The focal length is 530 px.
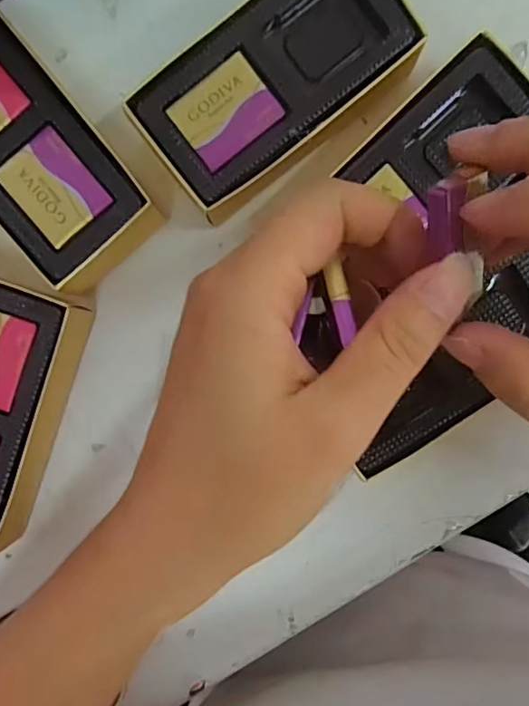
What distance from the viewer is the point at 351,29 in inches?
8.92

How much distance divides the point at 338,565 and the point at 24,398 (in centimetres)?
16.4

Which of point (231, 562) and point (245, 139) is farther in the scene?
point (245, 139)

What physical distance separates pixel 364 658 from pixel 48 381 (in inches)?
8.40

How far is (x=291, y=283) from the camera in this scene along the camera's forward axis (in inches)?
5.10

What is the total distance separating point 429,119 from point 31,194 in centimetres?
16.5

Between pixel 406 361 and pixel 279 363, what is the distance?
31 mm

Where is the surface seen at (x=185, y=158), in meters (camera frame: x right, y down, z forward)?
(-0.032, -0.078, 0.226)

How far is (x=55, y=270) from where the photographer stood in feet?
0.74

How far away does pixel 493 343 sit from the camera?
0.457 feet

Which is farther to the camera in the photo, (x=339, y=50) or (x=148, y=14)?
(x=148, y=14)

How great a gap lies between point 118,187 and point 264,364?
0.14m

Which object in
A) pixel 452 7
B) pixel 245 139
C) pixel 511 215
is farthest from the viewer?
pixel 452 7

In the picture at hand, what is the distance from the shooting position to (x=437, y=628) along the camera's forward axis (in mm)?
274

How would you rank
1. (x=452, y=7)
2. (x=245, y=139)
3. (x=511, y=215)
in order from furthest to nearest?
(x=452, y=7) > (x=245, y=139) > (x=511, y=215)

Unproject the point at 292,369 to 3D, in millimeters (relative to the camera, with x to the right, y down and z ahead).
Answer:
(7, 4, 128)

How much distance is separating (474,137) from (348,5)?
0.12m

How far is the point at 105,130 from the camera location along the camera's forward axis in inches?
9.89

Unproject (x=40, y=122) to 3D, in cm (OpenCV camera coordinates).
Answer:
(-9.0, -9.1, 22.7)

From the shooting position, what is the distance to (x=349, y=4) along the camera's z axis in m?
0.23

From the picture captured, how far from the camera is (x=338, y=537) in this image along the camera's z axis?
25.2 cm

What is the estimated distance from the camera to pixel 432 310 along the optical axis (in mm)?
131

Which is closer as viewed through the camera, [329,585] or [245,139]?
[245,139]
